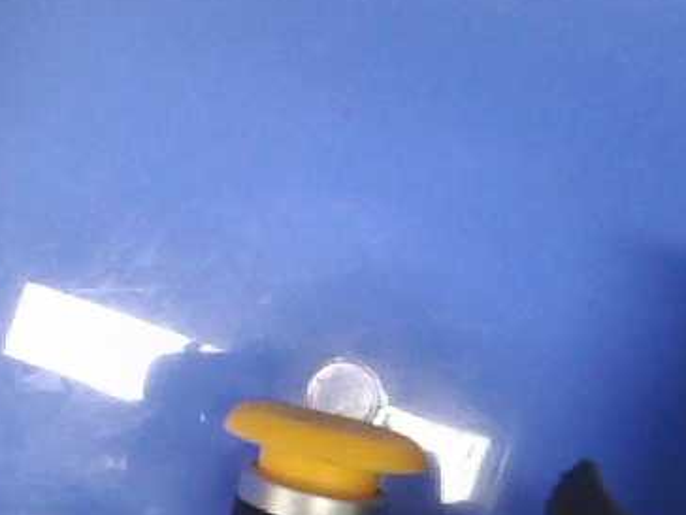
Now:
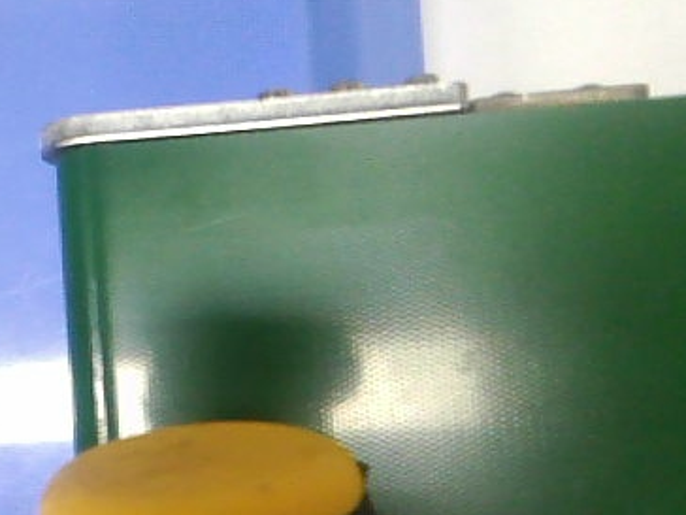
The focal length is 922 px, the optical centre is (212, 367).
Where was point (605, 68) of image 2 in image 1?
out of view
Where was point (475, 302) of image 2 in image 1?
out of view
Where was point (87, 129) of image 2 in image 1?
out of view
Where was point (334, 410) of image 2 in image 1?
out of view
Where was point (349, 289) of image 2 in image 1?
out of view
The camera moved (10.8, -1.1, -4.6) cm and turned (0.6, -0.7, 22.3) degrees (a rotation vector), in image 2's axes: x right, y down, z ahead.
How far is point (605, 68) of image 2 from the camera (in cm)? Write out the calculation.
Match in image 1: out of view, so can't triangulate
Depth by eye ≈ 23.6 cm
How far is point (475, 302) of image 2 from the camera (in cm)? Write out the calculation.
Match in image 1: out of view, so can't triangulate
Depth by eye ≈ 17.0 cm
